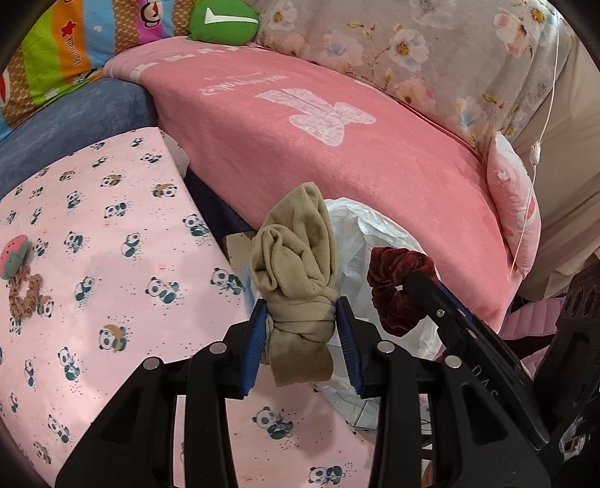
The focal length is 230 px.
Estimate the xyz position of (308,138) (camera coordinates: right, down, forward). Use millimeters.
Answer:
(13, -177, 360)

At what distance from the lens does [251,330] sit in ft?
0.297

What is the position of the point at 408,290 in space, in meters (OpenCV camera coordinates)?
(0.076, 0.033, 0.148)

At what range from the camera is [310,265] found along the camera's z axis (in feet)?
0.369

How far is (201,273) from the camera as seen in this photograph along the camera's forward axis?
225 mm

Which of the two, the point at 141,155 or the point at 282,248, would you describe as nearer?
the point at 282,248

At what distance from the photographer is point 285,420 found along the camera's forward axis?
0.545 feet

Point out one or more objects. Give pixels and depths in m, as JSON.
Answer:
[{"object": "balled beige sock", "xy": [296, 270], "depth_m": 0.106}]

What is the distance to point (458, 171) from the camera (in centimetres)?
51.3

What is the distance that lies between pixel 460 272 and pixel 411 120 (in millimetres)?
559

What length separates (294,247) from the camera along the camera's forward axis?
112 millimetres

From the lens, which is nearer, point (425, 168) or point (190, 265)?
point (190, 265)

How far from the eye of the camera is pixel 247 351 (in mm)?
78

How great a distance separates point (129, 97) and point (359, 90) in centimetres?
75.2

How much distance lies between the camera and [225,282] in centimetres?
22.8

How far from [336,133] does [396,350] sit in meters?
0.413

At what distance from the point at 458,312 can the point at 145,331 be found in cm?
25.2

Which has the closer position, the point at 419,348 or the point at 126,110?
the point at 419,348
